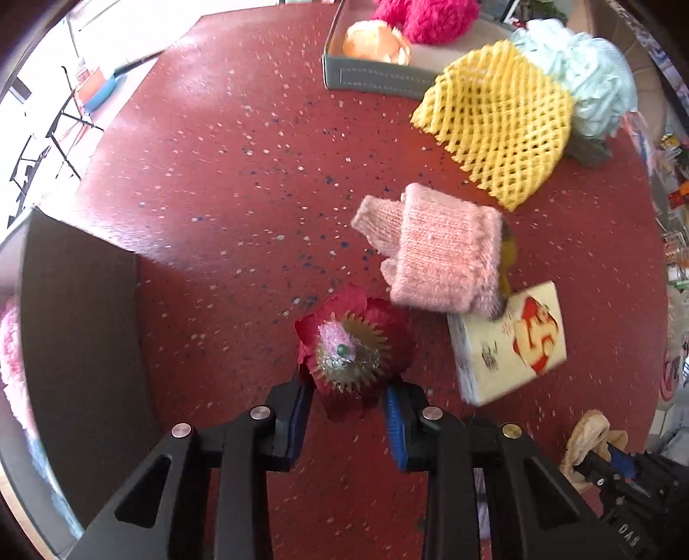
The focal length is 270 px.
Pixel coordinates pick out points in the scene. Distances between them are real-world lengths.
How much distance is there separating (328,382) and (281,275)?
78mm

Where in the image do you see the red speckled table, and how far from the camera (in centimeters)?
(215,172), 15.0 centimeters

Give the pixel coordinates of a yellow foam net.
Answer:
[500, 116]

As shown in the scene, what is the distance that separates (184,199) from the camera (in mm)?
147

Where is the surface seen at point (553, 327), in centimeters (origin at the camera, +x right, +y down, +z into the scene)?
(12.3, 2.0, 12.3)

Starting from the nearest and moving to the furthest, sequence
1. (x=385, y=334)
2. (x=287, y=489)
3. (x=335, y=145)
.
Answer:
(x=385, y=334)
(x=287, y=489)
(x=335, y=145)

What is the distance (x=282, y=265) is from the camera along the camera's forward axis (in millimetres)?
145

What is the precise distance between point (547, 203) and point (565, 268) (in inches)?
2.12

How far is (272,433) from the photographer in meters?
0.071

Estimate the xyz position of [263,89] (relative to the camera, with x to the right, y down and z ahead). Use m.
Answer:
(-0.068, -0.166, 0.161)

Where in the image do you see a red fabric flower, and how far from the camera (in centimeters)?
[353, 340], 8.3 centimeters

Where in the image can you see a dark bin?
(86,345)

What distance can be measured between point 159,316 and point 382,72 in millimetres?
224

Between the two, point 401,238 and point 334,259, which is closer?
point 401,238

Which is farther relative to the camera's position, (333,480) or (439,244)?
(333,480)

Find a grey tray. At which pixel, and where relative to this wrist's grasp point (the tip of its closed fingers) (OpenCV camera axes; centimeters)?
(375,78), offset (2.1, -19.2, 1.4)

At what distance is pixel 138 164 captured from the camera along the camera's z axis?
5.91 inches

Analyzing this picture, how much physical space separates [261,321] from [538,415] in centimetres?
19.9

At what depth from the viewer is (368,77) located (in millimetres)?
145

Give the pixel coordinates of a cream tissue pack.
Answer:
[508,340]

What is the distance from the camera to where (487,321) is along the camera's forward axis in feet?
0.404

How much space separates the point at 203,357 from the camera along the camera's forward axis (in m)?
0.137

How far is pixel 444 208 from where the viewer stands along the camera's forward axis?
0.103 metres
